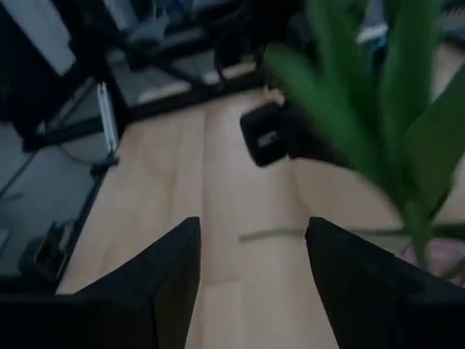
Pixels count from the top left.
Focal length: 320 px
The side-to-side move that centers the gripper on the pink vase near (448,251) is 20.3 cm right.
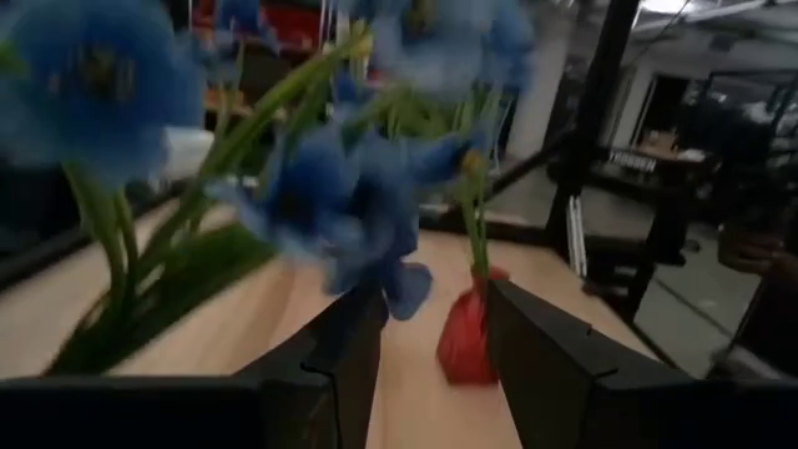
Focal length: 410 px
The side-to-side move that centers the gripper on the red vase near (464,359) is 4.9 cm right.
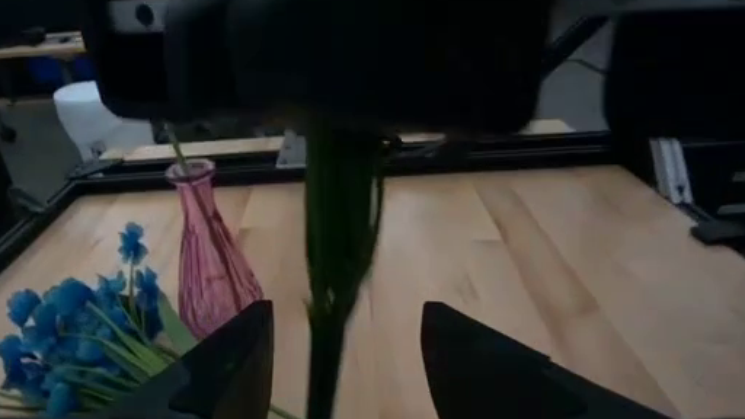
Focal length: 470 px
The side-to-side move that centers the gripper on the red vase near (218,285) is 8.0 cm left.
